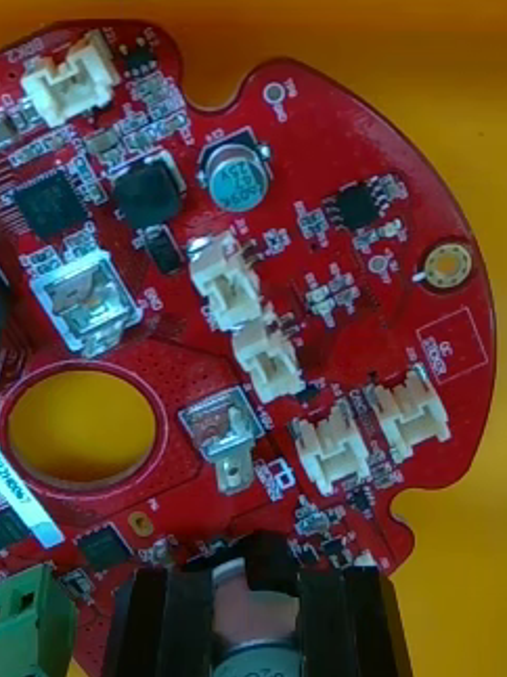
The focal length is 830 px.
How far is the spot at pixel 80,560 from me, looking through this camera? A rough figure will do. Answer in a sentence.
Answer:
The camera is 5 in from the spot at pixel 80,560.
Tell me how far into the scene the round red circuit board at 141,292 sits, measured from the camera. A rough figure will do. Tell me briefly.
Answer:
4 in or so.
The spot at pixel 426,212 — depth? A rough figure will do. Tell me briefly.
Answer:
4 in or so.
Depth estimate for the spot at pixel 221,30, please. A rough figure will do. Answer in a sentence.
Answer:
It's 4 in away.
